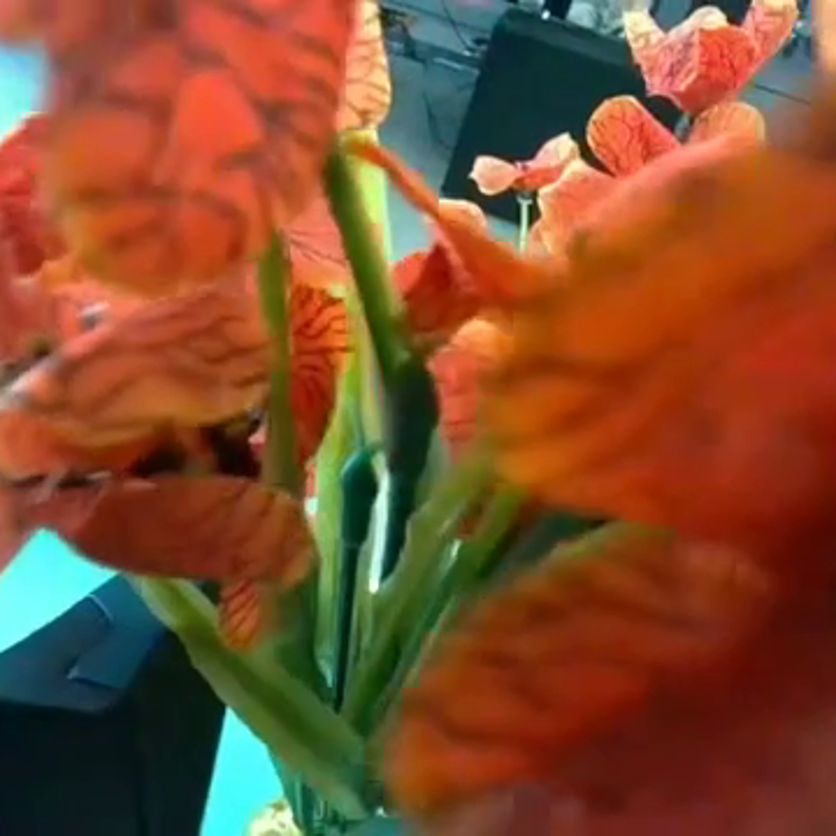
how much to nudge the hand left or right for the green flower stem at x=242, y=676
left by 0.021 m
